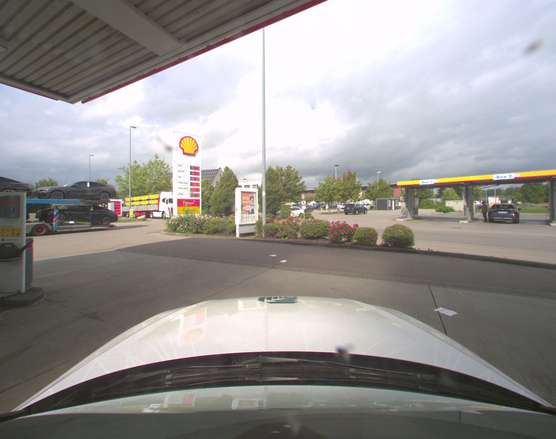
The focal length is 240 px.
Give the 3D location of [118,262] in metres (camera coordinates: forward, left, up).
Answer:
(7.34, 4.85, -1.27)

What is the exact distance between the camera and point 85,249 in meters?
9.74

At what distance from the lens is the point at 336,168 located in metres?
41.2

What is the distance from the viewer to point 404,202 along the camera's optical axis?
77.7ft

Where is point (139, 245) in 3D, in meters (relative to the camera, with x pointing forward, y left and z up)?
(10.82, 6.21, -1.14)

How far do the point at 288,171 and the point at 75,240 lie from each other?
76.8 feet

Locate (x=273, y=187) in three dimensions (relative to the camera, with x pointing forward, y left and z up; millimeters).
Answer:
(26504, 470, 3547)

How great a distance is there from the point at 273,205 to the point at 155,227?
11947 mm

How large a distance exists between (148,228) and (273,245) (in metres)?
14.8

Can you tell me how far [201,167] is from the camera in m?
18.2

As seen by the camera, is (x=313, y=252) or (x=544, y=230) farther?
(x=544, y=230)

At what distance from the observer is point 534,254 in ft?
27.0

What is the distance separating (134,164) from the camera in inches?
2689

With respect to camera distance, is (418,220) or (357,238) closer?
(357,238)

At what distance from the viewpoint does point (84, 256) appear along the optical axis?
28.1 ft

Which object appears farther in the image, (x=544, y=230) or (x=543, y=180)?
(x=543, y=180)

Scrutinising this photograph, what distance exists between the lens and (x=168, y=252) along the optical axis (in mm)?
8776

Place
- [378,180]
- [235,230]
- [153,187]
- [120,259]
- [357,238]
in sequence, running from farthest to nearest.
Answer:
1. [153,187]
2. [378,180]
3. [235,230]
4. [357,238]
5. [120,259]

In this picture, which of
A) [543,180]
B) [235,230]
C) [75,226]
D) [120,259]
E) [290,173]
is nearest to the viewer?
[120,259]

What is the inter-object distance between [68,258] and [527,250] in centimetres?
1620

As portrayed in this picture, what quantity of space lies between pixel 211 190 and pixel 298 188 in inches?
604

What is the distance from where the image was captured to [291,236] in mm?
10919

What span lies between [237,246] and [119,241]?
6633 millimetres
